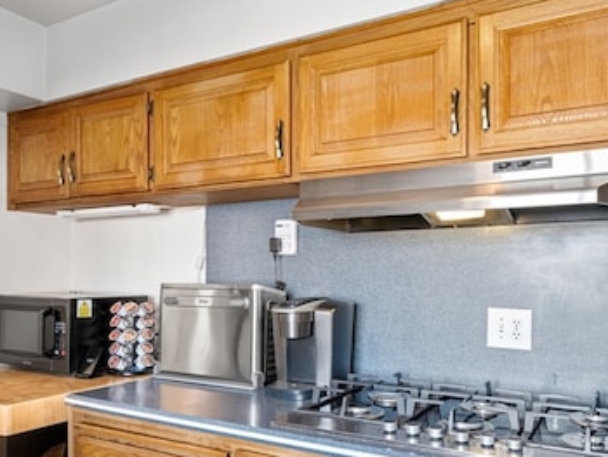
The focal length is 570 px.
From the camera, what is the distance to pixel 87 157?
237 cm

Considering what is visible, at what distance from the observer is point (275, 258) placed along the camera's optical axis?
2258 mm

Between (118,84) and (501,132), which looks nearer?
(501,132)

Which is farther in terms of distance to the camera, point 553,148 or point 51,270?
point 51,270

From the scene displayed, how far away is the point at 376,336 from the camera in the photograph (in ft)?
6.61

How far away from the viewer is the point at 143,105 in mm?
2220

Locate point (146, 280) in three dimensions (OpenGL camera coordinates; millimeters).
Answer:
(-729, -246, -2626)

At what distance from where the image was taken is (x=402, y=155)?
1670 mm

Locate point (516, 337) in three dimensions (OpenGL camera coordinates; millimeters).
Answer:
(670, -347, -1785)

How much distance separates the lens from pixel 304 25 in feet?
6.08

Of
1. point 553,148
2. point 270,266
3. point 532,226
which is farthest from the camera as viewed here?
point 270,266

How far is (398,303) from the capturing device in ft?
6.51

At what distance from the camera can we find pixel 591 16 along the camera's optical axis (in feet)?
4.81

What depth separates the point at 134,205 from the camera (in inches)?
94.0

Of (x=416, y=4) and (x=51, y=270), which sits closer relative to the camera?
(x=416, y=4)

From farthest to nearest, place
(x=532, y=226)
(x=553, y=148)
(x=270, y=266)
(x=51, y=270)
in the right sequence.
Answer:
(x=51, y=270)
(x=270, y=266)
(x=532, y=226)
(x=553, y=148)

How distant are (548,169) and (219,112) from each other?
109 centimetres

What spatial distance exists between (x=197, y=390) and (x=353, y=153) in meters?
0.95

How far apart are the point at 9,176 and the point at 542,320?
2341 mm

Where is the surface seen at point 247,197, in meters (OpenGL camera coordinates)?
(-0.22, 0.12, -2.22)

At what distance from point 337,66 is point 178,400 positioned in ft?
3.76

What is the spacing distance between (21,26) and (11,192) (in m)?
0.72

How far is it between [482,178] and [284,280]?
938 mm
